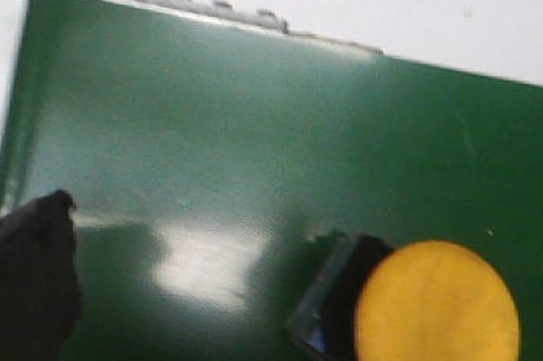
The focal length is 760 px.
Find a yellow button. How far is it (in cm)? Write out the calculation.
Location: (435, 316)
Opposite edges: (356, 333), (518, 333)
Span in pixels = 518 - 356 = 162 px
Real span: about 3.5 cm
Distance from the camera = focal length * real span / span in pixels = 760 * 3.5 / 162 = 16.4 cm
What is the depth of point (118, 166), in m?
0.223
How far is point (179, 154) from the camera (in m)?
0.228
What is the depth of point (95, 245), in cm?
21.7
